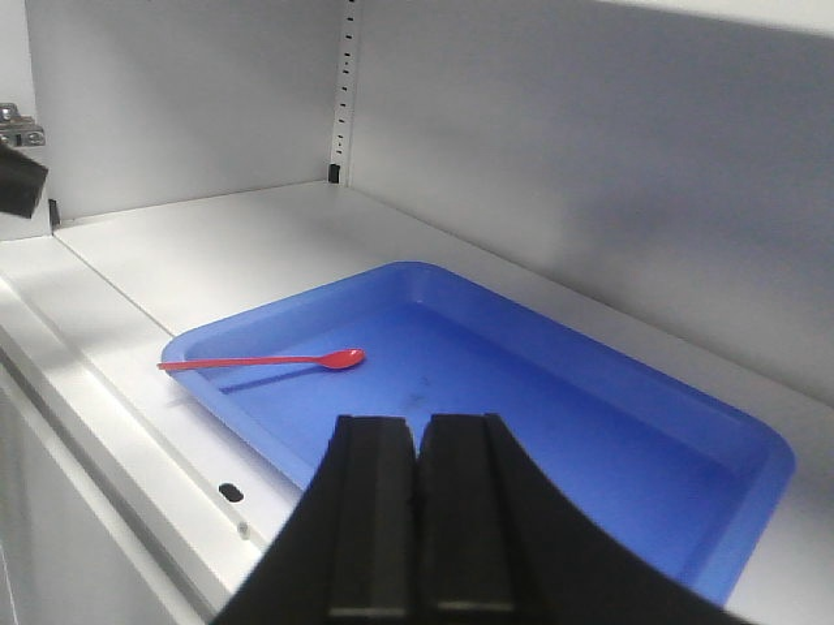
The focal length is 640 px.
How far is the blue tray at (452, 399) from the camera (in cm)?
38.1
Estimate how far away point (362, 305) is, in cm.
51.5
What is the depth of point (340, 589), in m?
0.072
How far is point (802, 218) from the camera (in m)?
0.498
